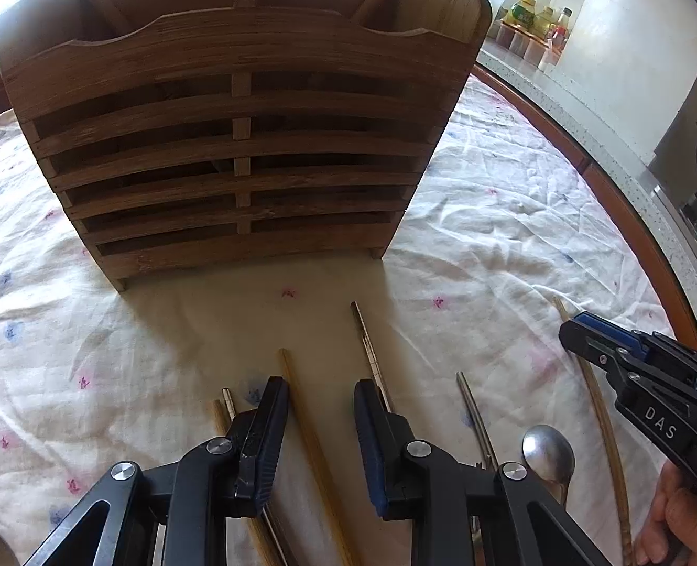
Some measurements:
Input: I need to know: is point x=377, y=450 over 5 centimeters from the camera?
Output: Yep
Input: By how much does the camera's distance to point x=336, y=479 exceed its distance to point x=323, y=64?
Output: Approx. 2.9 centimeters
Input: Calculate the distance from point x=323, y=64 to point x=188, y=341.
Output: Approx. 11.5 centimeters
Input: Estimate the true distance between point x=151, y=279 and point x=336, y=479.
Output: Approx. 12.1 centimeters
Input: Looking at this photo, is point x=135, y=426 farther from the camera than point x=151, y=279?
Output: Nope
Input: Are the camera and point x=501, y=447 separated by more than 26 centimeters?
Output: Nope
